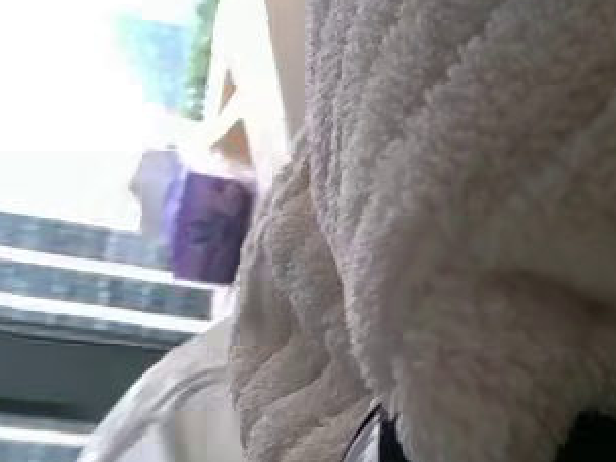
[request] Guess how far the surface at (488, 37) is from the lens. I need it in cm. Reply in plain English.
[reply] In this image, the depth of the surface at (488, 37) is roughly 6.3 centimetres.
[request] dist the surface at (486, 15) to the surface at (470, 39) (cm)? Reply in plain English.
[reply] Taking depth into account, the surface at (486, 15) and the surface at (470, 39) are 0.2 centimetres apart.
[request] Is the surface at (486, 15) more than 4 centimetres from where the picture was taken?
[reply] yes
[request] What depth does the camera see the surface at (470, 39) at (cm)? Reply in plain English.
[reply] Along the camera's viewing axis, the surface at (470, 39) is 6.5 centimetres out.
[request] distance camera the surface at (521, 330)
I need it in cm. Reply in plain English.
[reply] The range from the camera to the surface at (521, 330) is 5.8 centimetres.
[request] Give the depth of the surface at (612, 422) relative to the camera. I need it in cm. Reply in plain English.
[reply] The z-distance from the camera to the surface at (612, 422) is 5.9 centimetres.
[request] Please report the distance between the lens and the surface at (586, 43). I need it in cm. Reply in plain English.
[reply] The camera depth at the surface at (586, 43) is 5.7 centimetres.
